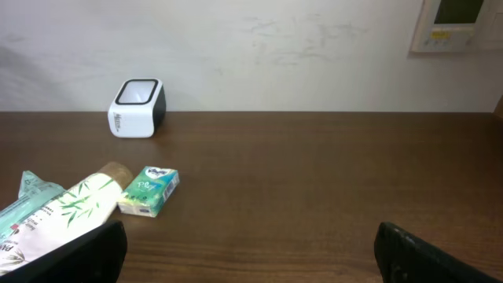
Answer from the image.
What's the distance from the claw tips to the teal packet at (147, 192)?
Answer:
26.9 cm.
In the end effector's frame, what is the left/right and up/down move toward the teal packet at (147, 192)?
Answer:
Left by 13.3 cm; down by 12.6 cm.
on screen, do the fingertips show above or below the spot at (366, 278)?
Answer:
Above.
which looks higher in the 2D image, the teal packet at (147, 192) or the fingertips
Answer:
The teal packet at (147, 192).
